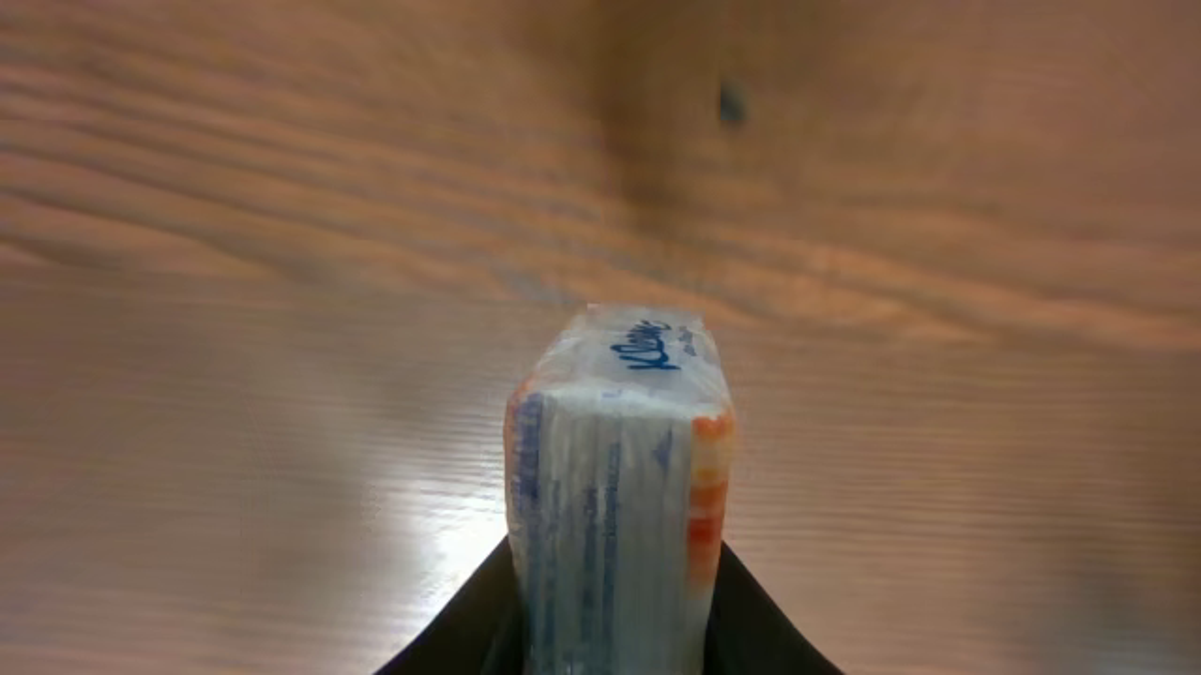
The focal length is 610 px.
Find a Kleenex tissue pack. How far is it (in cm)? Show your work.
Position in the image: (620, 460)
Opposite edges: (505, 490), (727, 490)
Apparent size = 727 - 505 = 222 px
Actual size ≈ 2.5 cm
Depth = focal length · actual size / apparent size = 610 · 2.5 / 222 = 6.9 cm
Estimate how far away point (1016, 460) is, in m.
0.267
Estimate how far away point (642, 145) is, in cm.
23.4
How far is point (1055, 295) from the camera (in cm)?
25.6
